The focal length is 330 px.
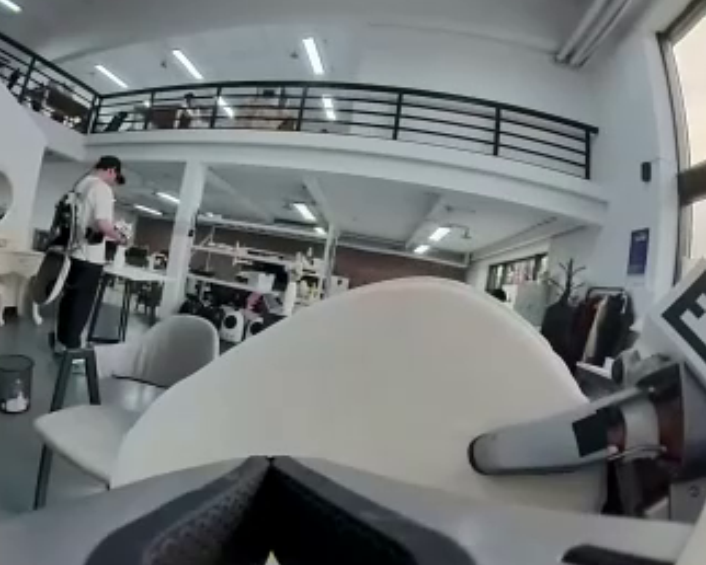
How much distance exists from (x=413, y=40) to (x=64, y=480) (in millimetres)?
5839

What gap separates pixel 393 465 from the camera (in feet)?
0.644

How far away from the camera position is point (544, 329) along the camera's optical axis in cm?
334.0

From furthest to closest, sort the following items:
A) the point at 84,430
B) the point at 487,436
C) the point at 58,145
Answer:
the point at 58,145, the point at 84,430, the point at 487,436

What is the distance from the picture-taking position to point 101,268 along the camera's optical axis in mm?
2003

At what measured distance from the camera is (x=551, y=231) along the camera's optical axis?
16.565ft

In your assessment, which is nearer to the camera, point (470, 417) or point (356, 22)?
point (470, 417)

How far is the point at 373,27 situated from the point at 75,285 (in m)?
5.160

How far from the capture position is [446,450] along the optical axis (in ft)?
0.672

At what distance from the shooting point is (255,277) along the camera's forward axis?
4.216 metres

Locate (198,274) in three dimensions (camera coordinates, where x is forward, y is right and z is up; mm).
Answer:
(4265, -2138, 124)

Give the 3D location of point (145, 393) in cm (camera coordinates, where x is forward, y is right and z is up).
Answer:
(185.7, -136.6, -76.0)

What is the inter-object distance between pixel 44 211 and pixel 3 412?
532.2 cm

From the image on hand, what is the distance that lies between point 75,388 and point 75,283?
783 mm

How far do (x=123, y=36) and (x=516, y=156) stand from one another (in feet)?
22.722

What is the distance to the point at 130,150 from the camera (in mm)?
4258

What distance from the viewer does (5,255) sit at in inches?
75.67

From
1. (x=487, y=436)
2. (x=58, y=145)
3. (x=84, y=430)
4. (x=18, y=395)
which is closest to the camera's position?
(x=487, y=436)

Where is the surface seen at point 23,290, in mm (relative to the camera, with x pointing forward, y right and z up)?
(2375, -3410, -42)

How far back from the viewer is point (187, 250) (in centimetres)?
415.0

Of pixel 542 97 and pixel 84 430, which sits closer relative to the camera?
pixel 84 430

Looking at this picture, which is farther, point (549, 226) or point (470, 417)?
point (549, 226)

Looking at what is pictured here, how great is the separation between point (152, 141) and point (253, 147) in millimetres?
1668
